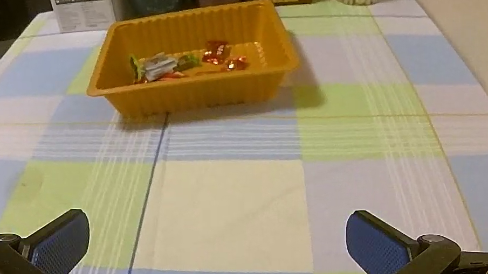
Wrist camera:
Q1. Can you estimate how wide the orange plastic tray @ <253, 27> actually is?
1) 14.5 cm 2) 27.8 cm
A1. 2) 27.8 cm

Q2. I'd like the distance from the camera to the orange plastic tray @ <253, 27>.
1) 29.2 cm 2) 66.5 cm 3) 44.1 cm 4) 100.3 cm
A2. 2) 66.5 cm

